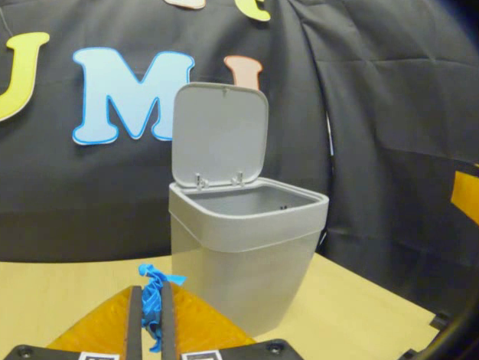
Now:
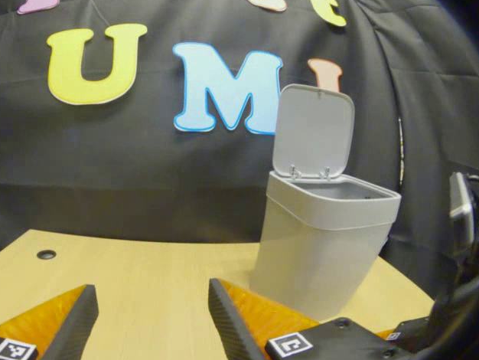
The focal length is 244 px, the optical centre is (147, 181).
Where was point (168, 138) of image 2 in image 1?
[70, 153]
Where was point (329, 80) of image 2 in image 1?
[247, 77]
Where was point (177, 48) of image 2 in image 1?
[77, 55]
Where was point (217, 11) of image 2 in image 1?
[127, 13]
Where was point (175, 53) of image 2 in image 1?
[75, 60]
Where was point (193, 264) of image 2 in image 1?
[109, 283]
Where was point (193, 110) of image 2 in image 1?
[93, 121]
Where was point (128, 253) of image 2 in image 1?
[43, 278]
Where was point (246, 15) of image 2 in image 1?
[159, 15]
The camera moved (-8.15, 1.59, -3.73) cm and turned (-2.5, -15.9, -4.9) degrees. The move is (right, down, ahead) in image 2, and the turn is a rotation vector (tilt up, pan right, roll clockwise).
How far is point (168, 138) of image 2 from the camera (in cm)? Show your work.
In image 1: (70, 153)
Lens distortion: too large to triangulate
Depth ~ 69.2 cm
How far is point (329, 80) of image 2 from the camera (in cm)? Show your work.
In image 1: (247, 77)
Lens distortion: too large to triangulate
Depth ~ 58.5 cm
